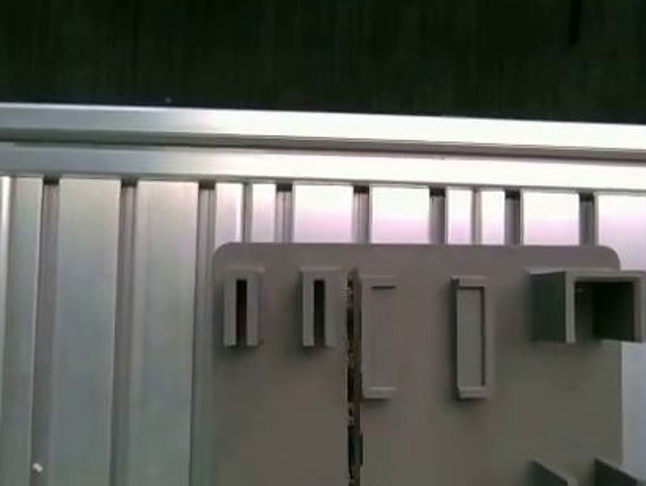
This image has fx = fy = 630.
Query: In this picture, how far from the camera is point (x=387, y=455)? Measure in centimeters. No need to be exact.
Result: 30
Query: What's the length of the vector from point (x=379, y=120) to point (x=557, y=401)? Measure in centimeters. No need to be exact.
Result: 17
Query: how far away is point (x=535, y=387) from the camera in this shot
Measure in centimeters. No need to be exact.
Result: 31
